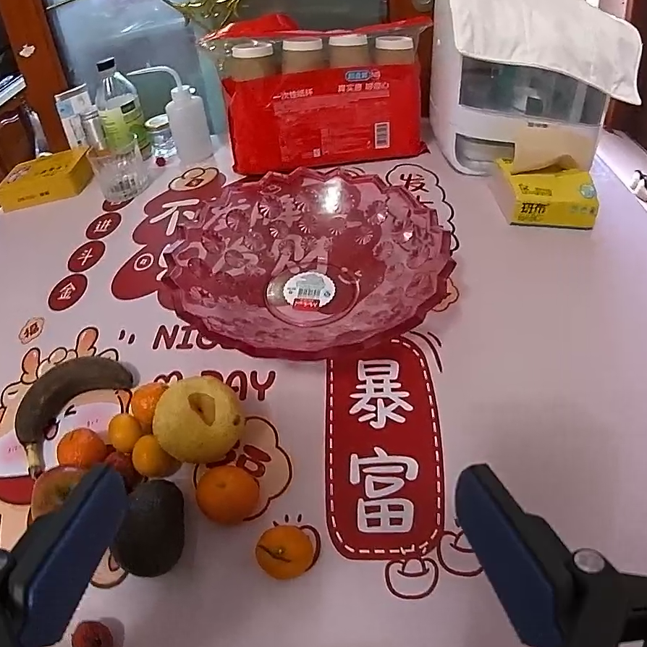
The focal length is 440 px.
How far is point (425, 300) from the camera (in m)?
0.351
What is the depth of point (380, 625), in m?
0.262
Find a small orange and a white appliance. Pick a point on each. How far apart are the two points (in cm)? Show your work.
Small orange: at (225, 491), depth ≈ 30.3 cm
White appliance: at (531, 66), depth ≈ 40.3 cm
Difference across the image ≈ 56.3 cm
Depth difference = 40.3 - 30.3 = 10.0 cm
Distance = √(difference across the image² + depth difference²) = √(56.3² + 10.0²) = 57.2 cm
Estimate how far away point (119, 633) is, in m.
0.266
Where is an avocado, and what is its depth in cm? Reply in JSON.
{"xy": [149, 540], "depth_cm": 26.9}
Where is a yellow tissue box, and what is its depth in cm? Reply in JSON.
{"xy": [53, 177], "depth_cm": 63.5}
